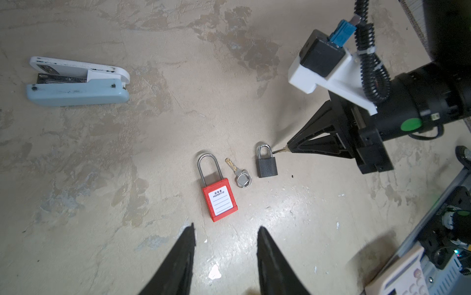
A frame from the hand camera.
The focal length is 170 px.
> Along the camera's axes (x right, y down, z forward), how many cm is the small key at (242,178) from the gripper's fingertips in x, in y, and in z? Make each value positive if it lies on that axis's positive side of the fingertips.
(2.7, 0.3, 16.7)
